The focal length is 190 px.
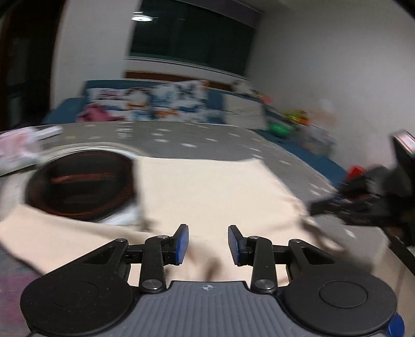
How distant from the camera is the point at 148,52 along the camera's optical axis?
2053 millimetres

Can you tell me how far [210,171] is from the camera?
367 mm

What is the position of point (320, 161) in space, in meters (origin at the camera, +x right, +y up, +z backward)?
(1.102, 0.199, -1.670)

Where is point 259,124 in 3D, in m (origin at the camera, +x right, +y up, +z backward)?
(0.608, 0.684, -2.191)

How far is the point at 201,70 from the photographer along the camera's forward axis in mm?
2346

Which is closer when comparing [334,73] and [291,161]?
[291,161]

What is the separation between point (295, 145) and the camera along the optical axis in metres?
1.93

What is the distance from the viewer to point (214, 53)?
2.46 m

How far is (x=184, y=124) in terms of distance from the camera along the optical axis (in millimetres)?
644

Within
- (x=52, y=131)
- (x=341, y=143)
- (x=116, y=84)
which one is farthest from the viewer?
(x=341, y=143)

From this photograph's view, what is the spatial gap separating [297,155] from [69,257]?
5.844 feet

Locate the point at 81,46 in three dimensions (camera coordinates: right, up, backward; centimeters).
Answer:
(-119.7, 128.4, -117.2)

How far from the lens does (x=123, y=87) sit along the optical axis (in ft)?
4.93

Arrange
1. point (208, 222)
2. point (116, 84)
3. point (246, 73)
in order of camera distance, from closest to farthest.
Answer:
point (208, 222)
point (116, 84)
point (246, 73)

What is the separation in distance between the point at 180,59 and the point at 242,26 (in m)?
1.22

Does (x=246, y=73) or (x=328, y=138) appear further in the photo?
(x=246, y=73)

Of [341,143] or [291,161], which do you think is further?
[341,143]

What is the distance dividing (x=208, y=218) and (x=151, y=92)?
1730 millimetres

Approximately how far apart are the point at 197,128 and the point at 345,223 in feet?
1.76

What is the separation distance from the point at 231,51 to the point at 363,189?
123.95 inches

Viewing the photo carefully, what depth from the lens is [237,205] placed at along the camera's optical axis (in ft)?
0.97

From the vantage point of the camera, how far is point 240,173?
387 millimetres

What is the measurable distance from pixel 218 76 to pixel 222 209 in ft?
8.95
